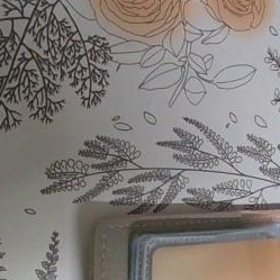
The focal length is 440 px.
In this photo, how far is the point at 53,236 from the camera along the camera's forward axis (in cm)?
13.5

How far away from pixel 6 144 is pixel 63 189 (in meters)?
0.02

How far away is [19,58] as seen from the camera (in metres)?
0.13

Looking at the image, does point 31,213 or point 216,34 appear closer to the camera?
point 31,213

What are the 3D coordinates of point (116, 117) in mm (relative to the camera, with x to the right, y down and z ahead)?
(-7, -7, 145)

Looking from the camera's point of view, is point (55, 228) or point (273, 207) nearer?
point (55, 228)

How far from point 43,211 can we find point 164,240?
3.9 cm

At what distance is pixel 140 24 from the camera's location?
0.491 feet

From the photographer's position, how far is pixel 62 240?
13.6cm

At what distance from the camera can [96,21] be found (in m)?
0.14

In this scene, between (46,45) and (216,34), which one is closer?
(46,45)

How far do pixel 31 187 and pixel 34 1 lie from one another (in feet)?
0.18

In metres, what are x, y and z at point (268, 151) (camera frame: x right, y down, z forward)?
(0.051, 0.004, 0.171)

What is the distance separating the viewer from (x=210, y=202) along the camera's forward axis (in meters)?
0.16

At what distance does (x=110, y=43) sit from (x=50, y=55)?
0.02m

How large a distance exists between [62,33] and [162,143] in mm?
48

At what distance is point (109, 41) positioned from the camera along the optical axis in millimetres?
145

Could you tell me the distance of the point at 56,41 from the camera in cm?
13.8

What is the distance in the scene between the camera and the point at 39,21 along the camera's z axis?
13.6cm

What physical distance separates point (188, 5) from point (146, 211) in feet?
0.24

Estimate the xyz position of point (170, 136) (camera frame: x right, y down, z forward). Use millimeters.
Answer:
(11, -1, 153)
